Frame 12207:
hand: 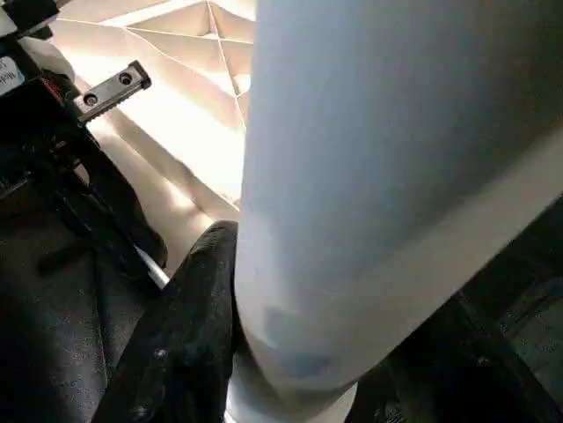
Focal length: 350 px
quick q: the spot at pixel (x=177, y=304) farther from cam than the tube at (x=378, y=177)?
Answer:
Yep.
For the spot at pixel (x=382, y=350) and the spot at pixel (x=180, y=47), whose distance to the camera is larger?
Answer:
The spot at pixel (x=180, y=47), by depth.
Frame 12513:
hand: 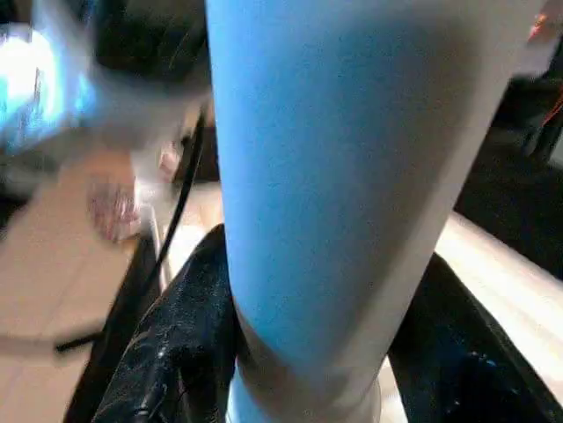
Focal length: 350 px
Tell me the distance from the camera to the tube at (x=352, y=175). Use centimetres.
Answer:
5.1 cm.
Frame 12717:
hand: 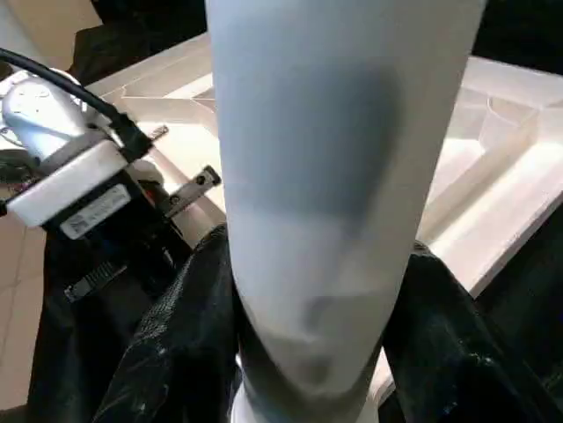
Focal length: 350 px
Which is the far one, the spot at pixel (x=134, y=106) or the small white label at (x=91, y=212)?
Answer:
The spot at pixel (x=134, y=106) is further away.
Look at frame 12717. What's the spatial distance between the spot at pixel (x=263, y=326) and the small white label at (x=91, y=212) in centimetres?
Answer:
They're about 13.3 cm apart.
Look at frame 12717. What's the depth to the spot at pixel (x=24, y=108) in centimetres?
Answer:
21.7 cm or so.
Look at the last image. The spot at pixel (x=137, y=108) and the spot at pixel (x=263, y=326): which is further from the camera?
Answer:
The spot at pixel (x=137, y=108) is deeper.
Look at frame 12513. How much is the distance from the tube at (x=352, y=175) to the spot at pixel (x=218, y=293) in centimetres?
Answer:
The distance is about 3.6 cm.
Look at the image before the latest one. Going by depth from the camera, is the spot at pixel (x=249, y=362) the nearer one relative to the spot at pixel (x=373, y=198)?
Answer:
Nope.
